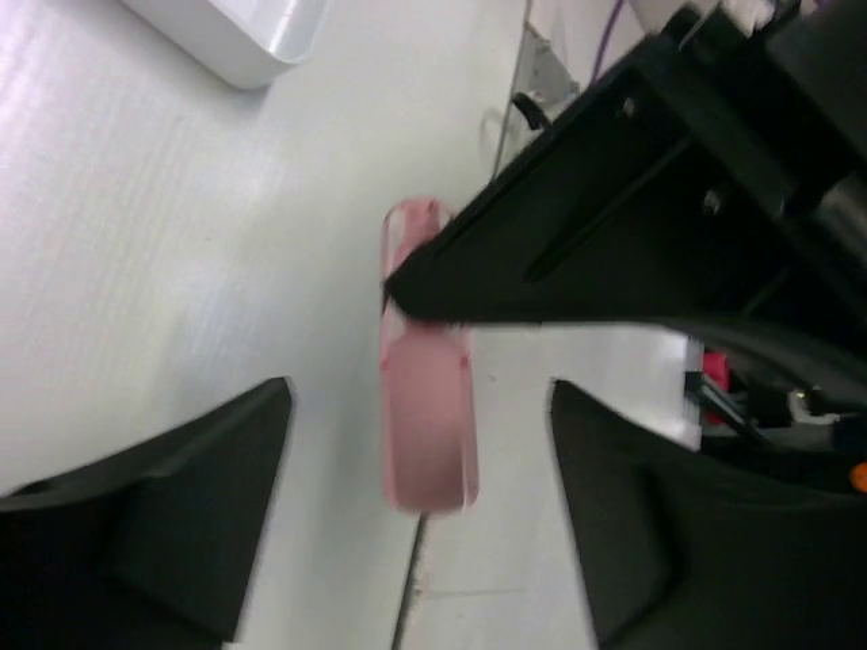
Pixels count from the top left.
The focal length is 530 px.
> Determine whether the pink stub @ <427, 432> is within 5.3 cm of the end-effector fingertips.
Yes
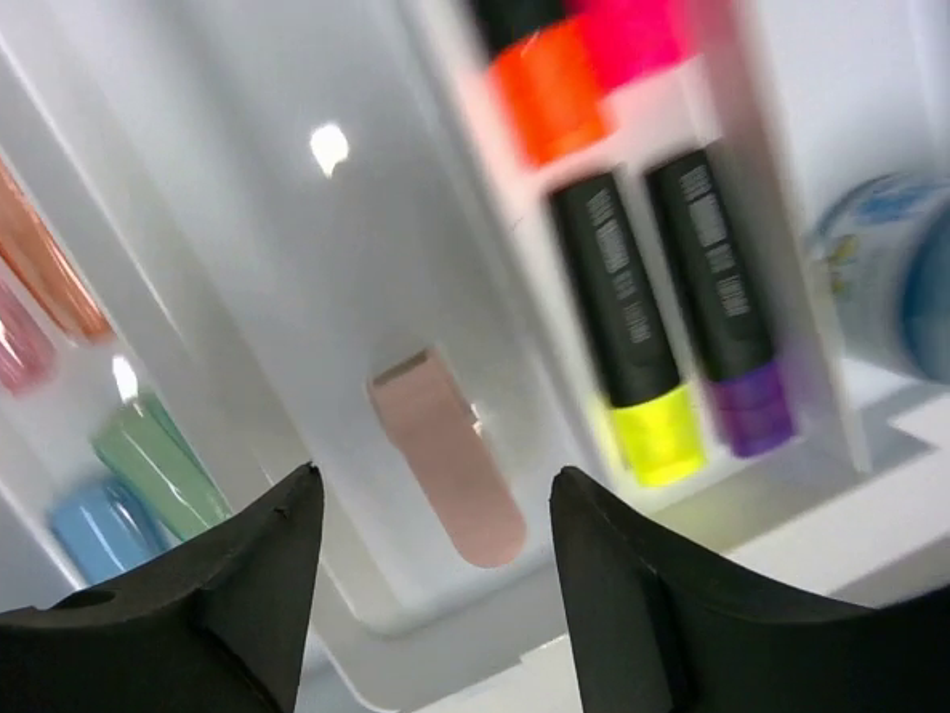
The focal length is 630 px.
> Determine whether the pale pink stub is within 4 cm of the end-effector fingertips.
Yes
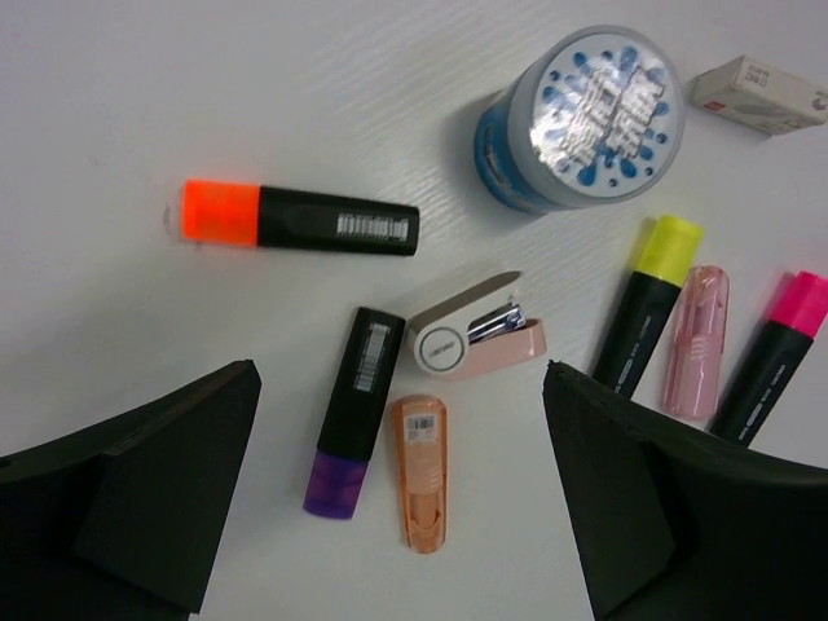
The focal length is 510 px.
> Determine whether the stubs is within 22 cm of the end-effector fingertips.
Yes
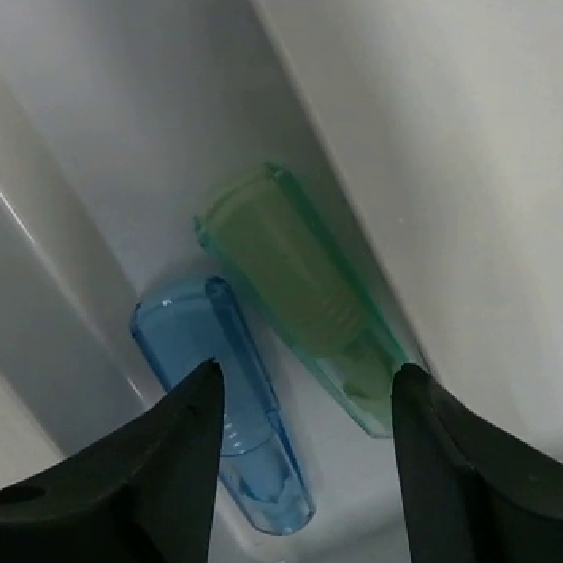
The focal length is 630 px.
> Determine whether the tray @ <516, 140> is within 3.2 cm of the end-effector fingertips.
No
